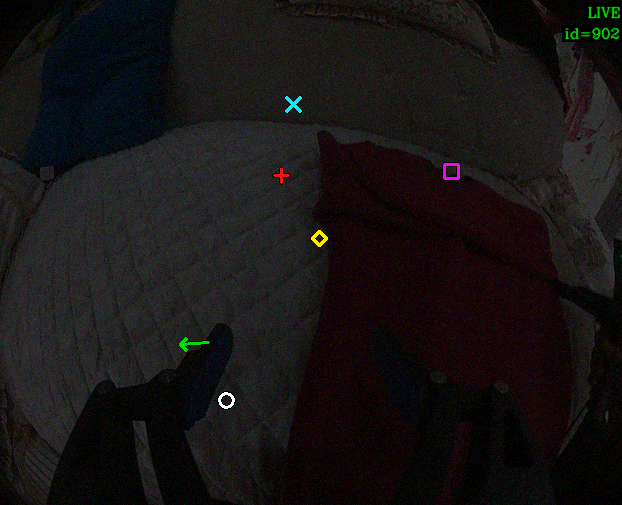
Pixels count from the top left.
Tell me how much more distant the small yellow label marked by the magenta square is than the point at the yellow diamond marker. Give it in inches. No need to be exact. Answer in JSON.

{"answer_in": 3}

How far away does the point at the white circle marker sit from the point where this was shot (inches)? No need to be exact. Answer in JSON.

{"answer_in": 5}

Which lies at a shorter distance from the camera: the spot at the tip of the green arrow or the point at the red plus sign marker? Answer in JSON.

{"answer": "spot at the tip of the green arrow"}

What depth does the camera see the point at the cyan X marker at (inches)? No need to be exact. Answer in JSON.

{"answer_in": 15}

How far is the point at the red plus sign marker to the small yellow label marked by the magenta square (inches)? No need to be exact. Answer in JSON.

{"answer_in": 11}

